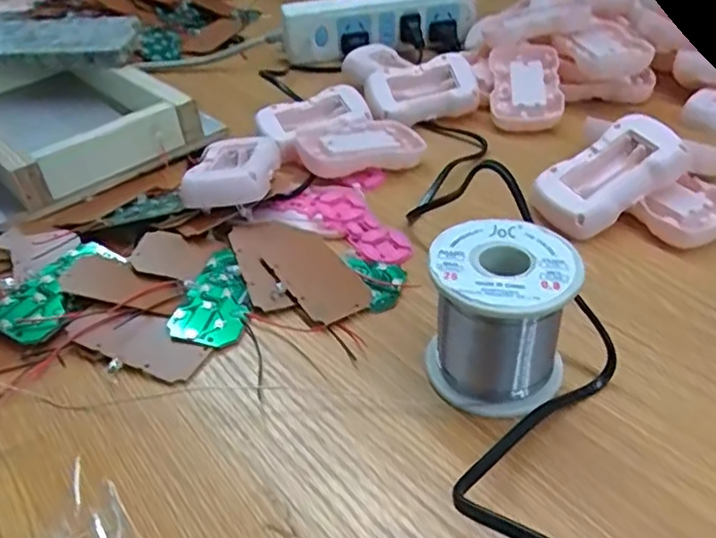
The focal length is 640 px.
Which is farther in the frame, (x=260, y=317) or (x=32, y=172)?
(x=32, y=172)

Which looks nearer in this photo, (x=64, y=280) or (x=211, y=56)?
(x=64, y=280)

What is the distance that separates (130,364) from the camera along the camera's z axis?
0.314m

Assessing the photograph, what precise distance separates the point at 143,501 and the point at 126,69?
421 millimetres

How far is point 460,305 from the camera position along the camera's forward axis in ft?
0.840

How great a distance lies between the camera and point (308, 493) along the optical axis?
0.837ft

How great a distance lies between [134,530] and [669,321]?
0.268 meters

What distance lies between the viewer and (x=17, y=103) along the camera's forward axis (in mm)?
599

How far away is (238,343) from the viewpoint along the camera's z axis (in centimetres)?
32.7

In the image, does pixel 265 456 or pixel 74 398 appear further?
pixel 74 398

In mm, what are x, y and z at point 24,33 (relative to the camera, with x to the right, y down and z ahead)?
(-310, -219, 594)

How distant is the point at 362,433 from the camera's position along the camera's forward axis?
11.02 inches

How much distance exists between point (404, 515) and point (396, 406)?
55 mm

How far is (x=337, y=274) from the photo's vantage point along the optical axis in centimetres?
36.0

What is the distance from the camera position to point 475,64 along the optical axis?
1.830 feet

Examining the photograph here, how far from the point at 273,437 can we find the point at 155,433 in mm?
54

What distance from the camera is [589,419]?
276 millimetres

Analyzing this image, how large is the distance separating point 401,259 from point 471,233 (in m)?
0.093

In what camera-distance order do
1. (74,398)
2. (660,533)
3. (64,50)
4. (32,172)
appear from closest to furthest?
(660,533)
(74,398)
(32,172)
(64,50)

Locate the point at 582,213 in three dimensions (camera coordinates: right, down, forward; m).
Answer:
(0.131, -0.032, 0.373)

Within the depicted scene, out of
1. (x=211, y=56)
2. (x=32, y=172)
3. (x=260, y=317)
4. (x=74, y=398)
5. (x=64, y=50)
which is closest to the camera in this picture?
(x=74, y=398)

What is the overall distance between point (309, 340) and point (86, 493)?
0.119m

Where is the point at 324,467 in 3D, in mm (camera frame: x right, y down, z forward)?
(-14, 82, 265)
